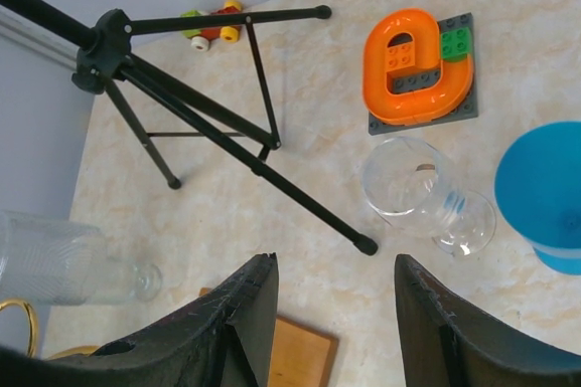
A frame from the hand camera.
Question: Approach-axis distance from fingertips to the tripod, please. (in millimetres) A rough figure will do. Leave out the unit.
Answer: 238

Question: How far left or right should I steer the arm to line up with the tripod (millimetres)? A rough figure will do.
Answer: left: 191

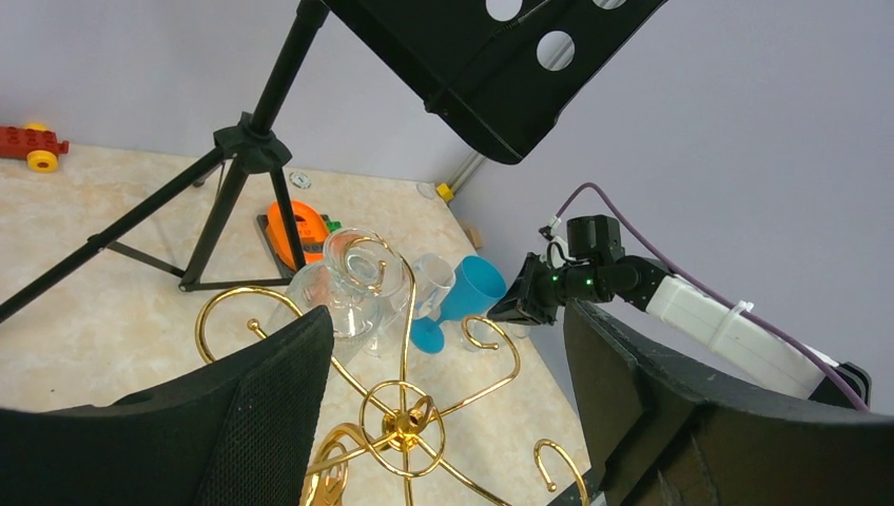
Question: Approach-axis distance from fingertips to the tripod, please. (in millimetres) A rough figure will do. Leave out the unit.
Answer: 256

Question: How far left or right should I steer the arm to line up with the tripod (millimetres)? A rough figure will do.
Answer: left: 186

